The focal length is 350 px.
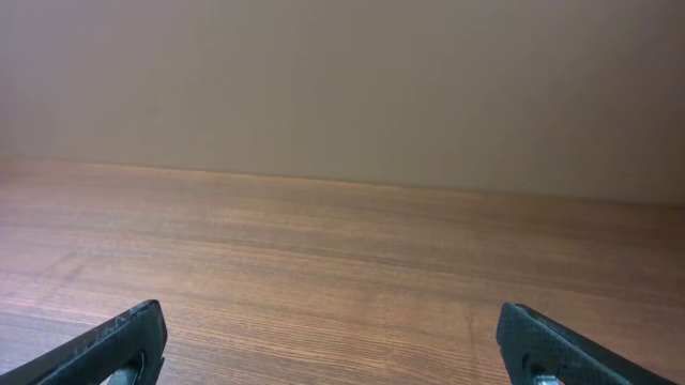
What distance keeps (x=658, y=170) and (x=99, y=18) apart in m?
0.953

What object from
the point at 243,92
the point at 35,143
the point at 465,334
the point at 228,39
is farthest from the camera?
the point at 35,143

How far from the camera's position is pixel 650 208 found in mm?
555

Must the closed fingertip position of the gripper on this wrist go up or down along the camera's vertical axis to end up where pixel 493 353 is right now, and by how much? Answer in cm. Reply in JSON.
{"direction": "down", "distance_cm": 10.9}

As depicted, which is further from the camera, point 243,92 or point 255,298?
point 243,92

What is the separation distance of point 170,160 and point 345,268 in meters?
0.469

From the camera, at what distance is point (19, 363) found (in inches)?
11.56

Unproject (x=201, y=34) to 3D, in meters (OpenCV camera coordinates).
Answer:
(-0.228, -0.259, 0.571)

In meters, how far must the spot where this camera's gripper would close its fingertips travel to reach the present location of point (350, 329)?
0.254

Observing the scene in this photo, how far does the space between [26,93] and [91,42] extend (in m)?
0.206

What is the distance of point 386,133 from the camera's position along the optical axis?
0.591 m

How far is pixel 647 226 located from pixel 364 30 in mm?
508

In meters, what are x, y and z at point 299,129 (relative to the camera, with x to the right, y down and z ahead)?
(-0.071, -0.108, 0.615)

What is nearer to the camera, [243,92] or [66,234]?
[66,234]

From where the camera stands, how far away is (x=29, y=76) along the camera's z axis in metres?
0.662

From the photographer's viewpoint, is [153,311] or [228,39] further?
[228,39]

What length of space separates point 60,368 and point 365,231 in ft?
1.428

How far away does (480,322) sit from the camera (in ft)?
1.106

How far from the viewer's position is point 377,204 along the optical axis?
1.837 feet

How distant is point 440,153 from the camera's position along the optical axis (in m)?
0.590

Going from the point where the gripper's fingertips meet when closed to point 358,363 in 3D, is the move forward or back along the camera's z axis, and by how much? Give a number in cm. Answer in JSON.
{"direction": "forward", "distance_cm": 20.2}

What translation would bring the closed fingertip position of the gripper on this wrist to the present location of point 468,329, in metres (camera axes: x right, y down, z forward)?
(0.123, 0.097, 0.234)

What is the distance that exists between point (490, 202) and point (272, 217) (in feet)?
1.152

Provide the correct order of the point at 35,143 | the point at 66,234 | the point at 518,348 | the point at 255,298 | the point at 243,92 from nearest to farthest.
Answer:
the point at 518,348
the point at 255,298
the point at 66,234
the point at 243,92
the point at 35,143

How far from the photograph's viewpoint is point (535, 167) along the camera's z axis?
573mm

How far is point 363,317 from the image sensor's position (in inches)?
13.52

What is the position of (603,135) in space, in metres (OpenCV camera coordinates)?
(0.409, -0.087, 0.533)
